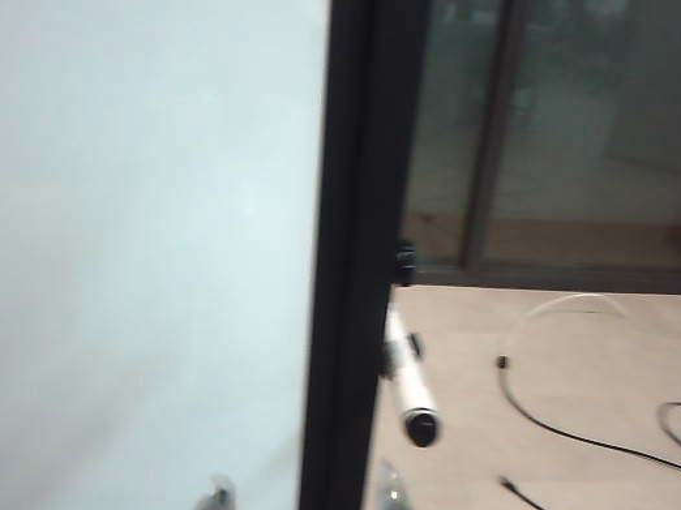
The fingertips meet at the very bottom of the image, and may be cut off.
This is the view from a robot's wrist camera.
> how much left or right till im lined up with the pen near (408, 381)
Right by 27 millimeters.
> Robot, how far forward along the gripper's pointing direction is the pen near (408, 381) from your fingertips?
Approximately 137 millimeters.
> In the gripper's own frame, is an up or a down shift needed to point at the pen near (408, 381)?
Down.
